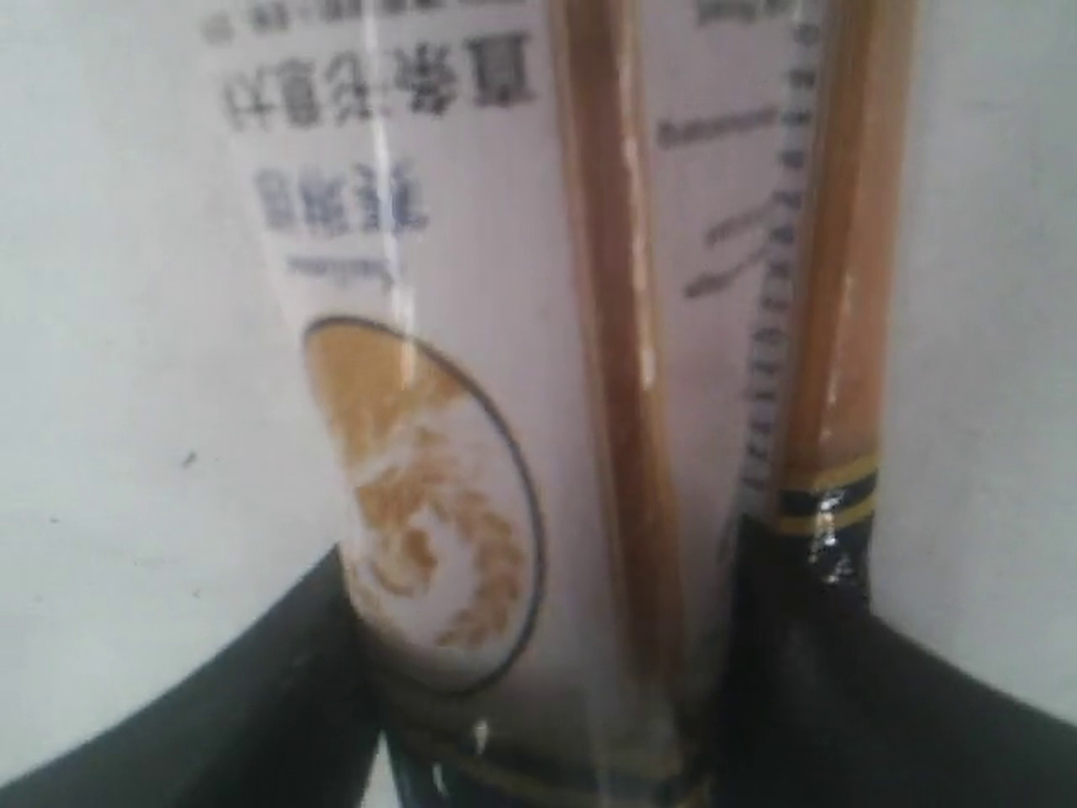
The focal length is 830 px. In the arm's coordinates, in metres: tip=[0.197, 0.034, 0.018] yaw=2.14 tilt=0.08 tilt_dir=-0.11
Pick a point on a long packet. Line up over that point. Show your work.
Long packet: pixel (510, 201)
Spot straight below the gripper: (547, 600)
Error right in the picture ≈ -0.005 m
Error up in the picture ≈ 0.063 m
Picture right, in the arm's axes = (cos(yaw), sin(yaw)) = (cos(2.14), sin(2.14)) = (-0.539, 0.842)
Picture up, in the arm's axes = (-sin(yaw), cos(yaw)) = (-0.842, -0.539)
Move = error right * picture right + error up * picture up = -0.005 * (-0.539, 0.842) + 0.063 * (-0.842, -0.539) = (-0.050, -0.038) m
New position = tip + move = (0.197, 0.034) + (-0.050, -0.038) = (0.147, -0.004) m
Distance to move = sqrt((-0.050)^2 + (-0.038)^2) = 0.063 m
Lined up before moving (within 0.02 m)? 0.063 >= 0.02, so no
